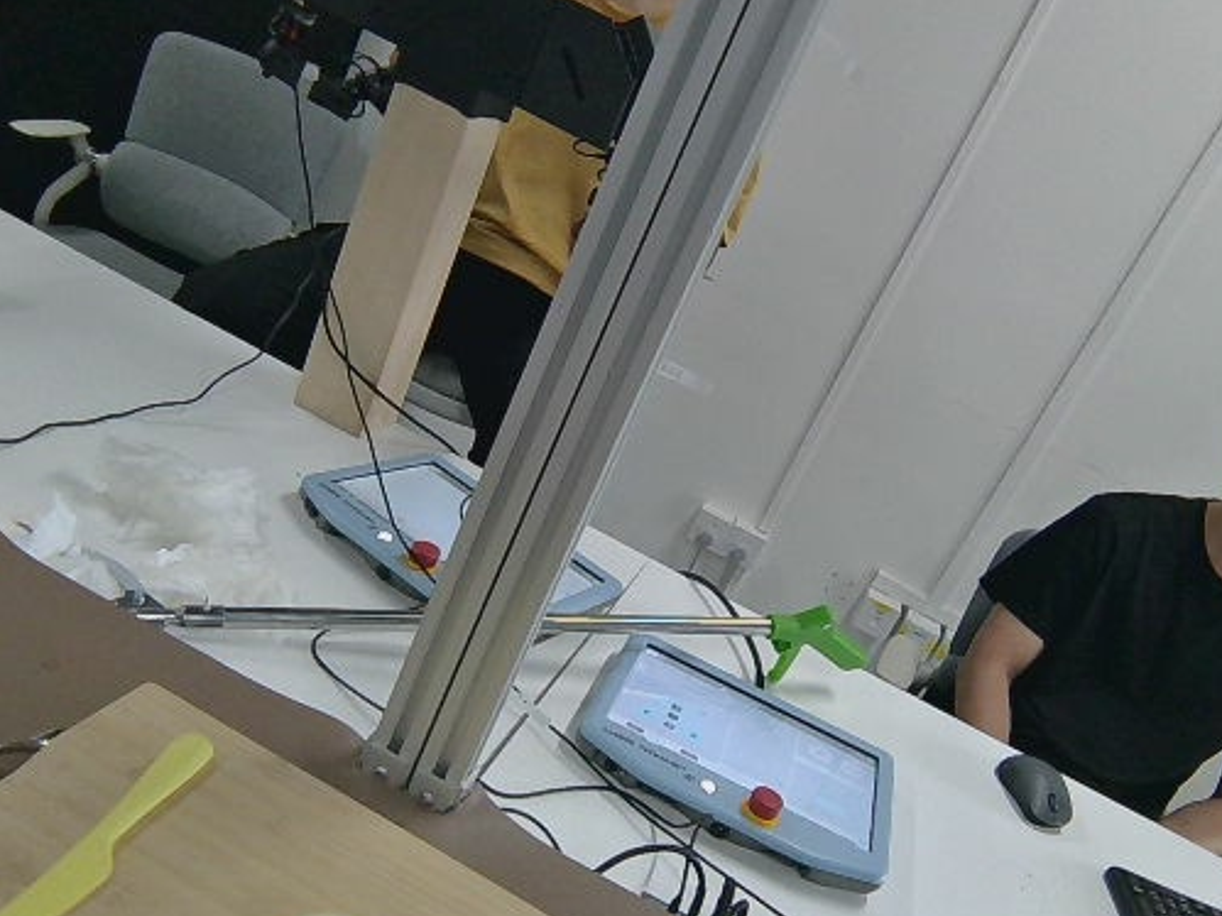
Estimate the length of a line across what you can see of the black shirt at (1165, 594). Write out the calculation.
Physical size ≈ 39.6 cm
Edges: (1147, 495), (1197, 765)
Size in pixels = √((1197 − 1147)² + (765 − 495)²) = 275 px
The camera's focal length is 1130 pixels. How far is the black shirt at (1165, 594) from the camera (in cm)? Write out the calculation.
Depth = focal length × physical size ÷ size in pixels = 1130 × 39.6 ÷ 275 = 162.7 cm
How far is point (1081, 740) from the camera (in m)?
1.649
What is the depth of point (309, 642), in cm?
96.9
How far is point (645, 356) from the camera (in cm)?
57.5
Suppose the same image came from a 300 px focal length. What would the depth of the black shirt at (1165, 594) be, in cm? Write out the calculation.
Depth = focal length × physical size ÷ size in pixels = 300 × 39.6 ÷ 275 = 43.2 cm
